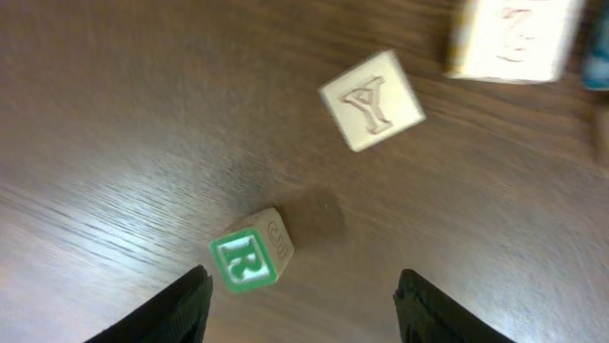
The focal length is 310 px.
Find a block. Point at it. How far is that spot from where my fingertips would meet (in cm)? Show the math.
Where the fingertips would meet: pixel (301, 284), depth ≈ 9.5 cm
Block: pixel (368, 98), depth ≈ 12.3 cm
Forward = object depth − fingertip depth = 12.3 − 9.5 = 2.8 cm
Right of the fingertips ≈ 2.7 cm
Down from the fingertips ≈ -6.3 cm
Distance = √(forward² + right² + down²) = √(2.8² + 2.7² + (-6.3)²) = 7.4 cm
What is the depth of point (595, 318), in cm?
14.9
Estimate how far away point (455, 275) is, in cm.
16.1
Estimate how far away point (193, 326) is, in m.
0.083
